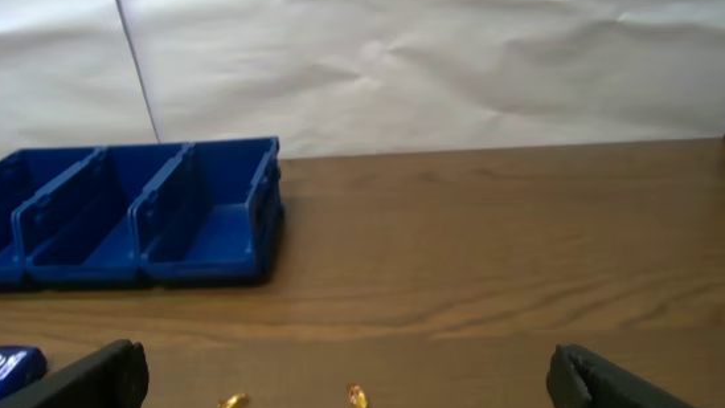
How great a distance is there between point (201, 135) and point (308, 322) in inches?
14.11

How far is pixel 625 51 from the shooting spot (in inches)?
22.15

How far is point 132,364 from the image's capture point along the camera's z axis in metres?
0.09

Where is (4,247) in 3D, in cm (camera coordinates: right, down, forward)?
(-36.7, 4.4, 43.1)

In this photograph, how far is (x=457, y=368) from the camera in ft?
0.98

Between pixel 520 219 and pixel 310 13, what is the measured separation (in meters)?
0.34

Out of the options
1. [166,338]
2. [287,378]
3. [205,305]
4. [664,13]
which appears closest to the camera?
[287,378]

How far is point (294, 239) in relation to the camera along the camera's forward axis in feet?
1.46

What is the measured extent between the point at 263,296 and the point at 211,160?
7.37 inches

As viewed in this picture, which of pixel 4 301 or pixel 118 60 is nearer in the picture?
pixel 4 301

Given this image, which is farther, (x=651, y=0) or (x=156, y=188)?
(x=651, y=0)

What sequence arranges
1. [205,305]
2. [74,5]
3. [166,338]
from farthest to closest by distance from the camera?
1. [74,5]
2. [205,305]
3. [166,338]

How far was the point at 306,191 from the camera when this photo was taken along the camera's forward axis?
0.54m

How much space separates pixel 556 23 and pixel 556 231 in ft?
0.90

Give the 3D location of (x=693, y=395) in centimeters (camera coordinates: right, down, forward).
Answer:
(20.9, 12.1, 27.5)

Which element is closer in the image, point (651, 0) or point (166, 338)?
point (166, 338)

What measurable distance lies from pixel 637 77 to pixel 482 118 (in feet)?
0.68

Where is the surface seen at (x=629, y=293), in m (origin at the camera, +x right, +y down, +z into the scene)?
(0.219, 0.073, 0.357)

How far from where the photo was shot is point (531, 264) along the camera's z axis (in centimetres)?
39.4

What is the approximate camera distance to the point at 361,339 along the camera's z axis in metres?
0.32

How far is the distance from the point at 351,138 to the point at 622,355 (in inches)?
16.15

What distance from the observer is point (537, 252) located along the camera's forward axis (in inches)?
16.13

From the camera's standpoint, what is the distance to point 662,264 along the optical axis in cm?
38.8
